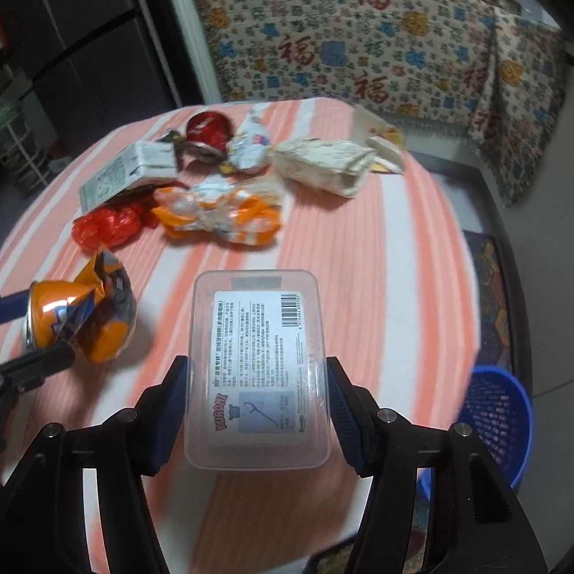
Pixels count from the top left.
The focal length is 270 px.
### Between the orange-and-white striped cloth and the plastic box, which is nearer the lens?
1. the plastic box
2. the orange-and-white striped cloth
1

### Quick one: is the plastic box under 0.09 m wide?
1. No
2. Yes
2

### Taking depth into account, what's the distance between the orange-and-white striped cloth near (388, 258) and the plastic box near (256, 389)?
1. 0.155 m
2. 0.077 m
1

